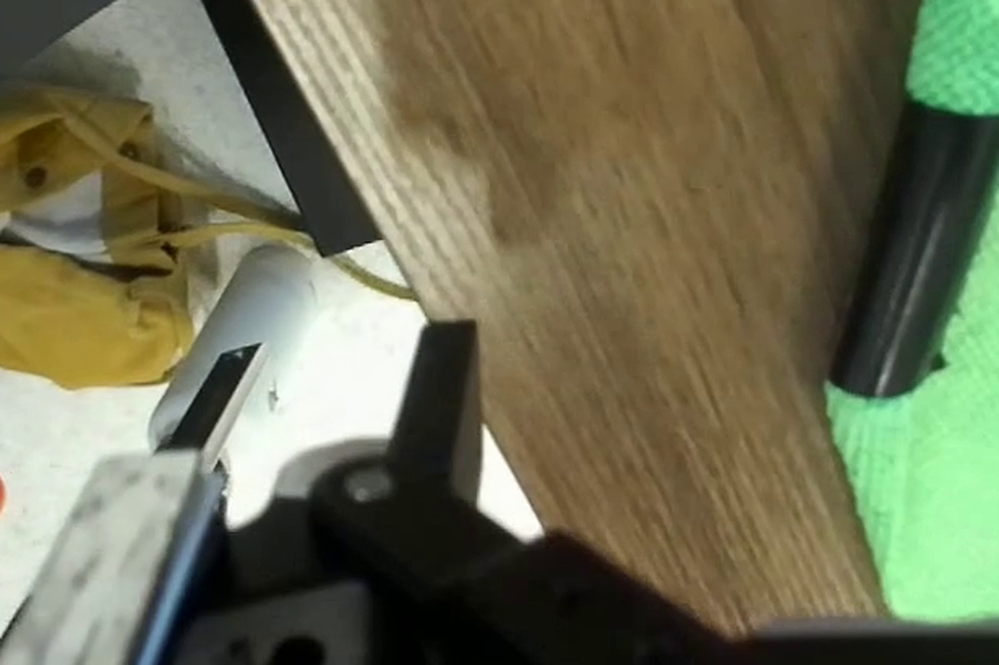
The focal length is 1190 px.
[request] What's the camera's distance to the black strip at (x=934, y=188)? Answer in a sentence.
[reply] The range from the camera to the black strip at (x=934, y=188) is 17.5 centimetres.
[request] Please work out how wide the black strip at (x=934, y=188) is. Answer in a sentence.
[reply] To grasp the black strip at (x=934, y=188), the gripper must open about 1.6 centimetres.
